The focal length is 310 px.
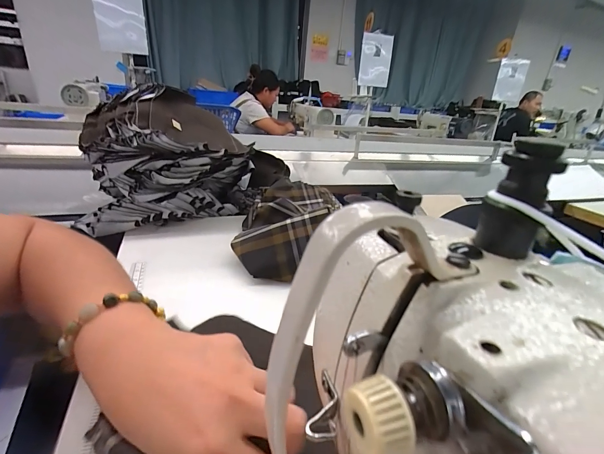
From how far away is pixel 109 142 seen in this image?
506 millimetres

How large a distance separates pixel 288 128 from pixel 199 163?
1595mm

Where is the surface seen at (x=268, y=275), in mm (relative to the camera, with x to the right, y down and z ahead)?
(-50, 72, 463)

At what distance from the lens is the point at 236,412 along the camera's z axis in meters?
0.183

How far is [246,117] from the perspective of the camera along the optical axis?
195.8 centimetres

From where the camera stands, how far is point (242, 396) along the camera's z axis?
0.190 metres

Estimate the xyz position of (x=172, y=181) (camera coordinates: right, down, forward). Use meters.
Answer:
(-0.228, -0.080, 0.544)

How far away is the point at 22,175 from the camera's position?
0.772m

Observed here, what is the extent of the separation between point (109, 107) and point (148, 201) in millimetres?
212

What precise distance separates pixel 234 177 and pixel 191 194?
0.138 metres

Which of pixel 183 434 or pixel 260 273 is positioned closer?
pixel 183 434

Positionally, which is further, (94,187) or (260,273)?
(94,187)

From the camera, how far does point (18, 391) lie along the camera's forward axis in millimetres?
651

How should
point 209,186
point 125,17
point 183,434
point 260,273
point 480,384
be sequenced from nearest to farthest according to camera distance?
point 480,384, point 183,434, point 260,273, point 209,186, point 125,17

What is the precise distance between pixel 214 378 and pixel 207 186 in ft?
1.744

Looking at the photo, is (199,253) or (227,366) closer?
(227,366)

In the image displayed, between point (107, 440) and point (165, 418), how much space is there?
0.338ft

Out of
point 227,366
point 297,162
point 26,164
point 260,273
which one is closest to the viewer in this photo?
point 227,366

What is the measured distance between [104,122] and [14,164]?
42.8 cm

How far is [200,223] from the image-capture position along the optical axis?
64.0 centimetres

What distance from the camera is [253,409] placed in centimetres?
18.9

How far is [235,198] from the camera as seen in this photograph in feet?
2.324

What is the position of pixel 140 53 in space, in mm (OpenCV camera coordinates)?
(-717, -770, 1376)
